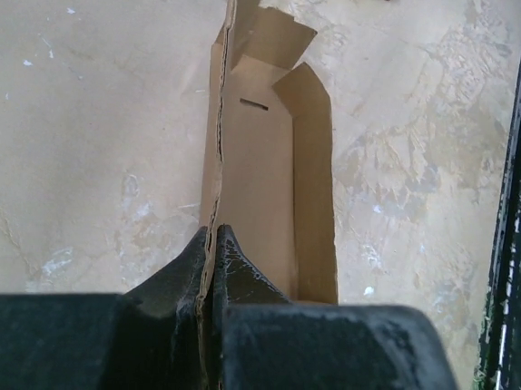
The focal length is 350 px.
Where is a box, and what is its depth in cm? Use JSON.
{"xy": [268, 156], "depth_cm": 32.0}
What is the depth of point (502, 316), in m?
0.317
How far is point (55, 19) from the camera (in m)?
0.338
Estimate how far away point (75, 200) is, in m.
0.282
